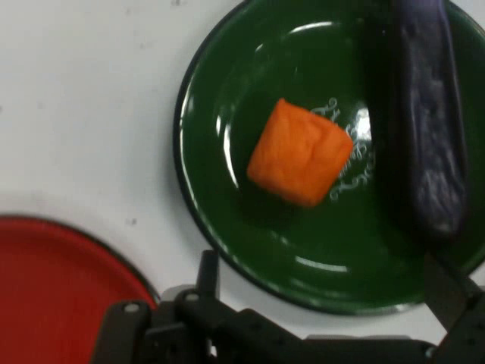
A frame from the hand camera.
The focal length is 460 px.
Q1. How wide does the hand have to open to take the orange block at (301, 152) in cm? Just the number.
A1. 5.1

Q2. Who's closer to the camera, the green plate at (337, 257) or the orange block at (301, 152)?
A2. orange block

